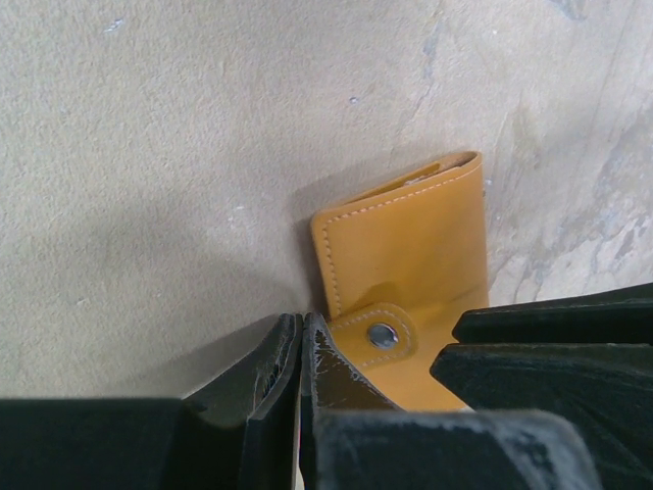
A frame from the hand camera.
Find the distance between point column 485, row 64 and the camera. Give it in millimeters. 170
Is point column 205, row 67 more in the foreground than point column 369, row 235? Yes
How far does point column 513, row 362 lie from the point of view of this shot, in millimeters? 116
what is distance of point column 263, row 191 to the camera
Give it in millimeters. 135
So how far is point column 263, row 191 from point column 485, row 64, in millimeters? 103
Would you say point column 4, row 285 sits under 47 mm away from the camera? No
